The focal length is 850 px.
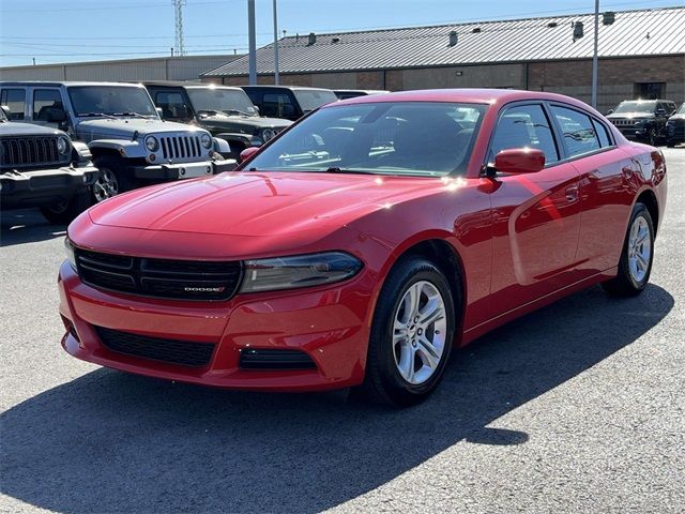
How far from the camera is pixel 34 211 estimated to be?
13.1 meters

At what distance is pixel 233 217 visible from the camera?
3982mm

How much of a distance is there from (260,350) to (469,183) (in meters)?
1.61

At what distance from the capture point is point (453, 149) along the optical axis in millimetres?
4895

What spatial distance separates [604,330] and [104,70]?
190ft

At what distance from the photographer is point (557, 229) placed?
5.20 metres

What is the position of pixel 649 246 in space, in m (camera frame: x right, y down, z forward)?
(2.39, -0.08, 6.63)

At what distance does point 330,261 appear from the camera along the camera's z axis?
12.1ft

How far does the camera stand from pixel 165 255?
3.75 metres

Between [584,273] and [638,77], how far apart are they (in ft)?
135

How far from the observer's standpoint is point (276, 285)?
12.0 feet

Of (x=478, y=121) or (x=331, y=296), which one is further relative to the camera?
(x=478, y=121)

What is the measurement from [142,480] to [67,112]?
33.1 feet

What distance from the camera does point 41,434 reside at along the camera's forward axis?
3877mm

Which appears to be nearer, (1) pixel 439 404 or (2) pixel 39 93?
(1) pixel 439 404

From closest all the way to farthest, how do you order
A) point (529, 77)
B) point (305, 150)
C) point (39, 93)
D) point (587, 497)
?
1. point (587, 497)
2. point (305, 150)
3. point (39, 93)
4. point (529, 77)

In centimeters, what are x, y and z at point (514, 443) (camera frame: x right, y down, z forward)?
(74, 81, 369)

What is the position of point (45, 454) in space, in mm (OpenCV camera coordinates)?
(-1275, 848, 3658)

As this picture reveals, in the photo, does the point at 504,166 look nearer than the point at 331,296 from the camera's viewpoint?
No

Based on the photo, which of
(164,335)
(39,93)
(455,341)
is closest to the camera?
(164,335)

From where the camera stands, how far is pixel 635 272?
6449 millimetres

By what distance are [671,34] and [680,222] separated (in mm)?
38138

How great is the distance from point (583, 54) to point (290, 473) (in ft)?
149
